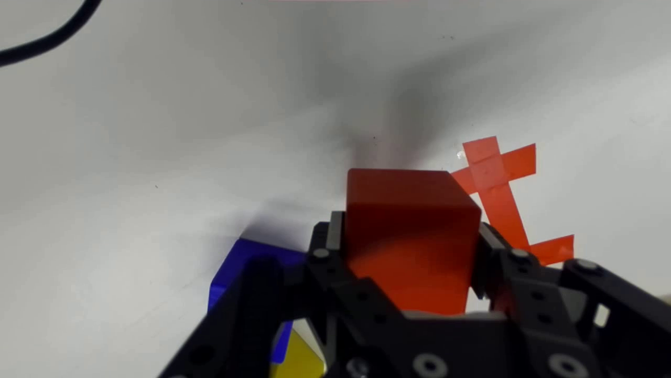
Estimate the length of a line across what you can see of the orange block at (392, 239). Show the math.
Real size ≈ 5.0 cm
Endpoints: (345, 236), (474, 245)
Apparent size = √((474 − 345)² + (245 − 236)²) = 129 px
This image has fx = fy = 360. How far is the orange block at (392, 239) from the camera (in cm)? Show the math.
Depth = focal length × real size / apparent size = 360 × 5.0 / 129 = 14.0 cm
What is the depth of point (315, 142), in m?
0.215
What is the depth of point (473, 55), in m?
0.189
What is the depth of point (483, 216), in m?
0.223
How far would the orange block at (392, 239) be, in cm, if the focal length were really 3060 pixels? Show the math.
Depth = focal length × real size / apparent size = 3060 × 5.0 / 129 = 118.6 cm
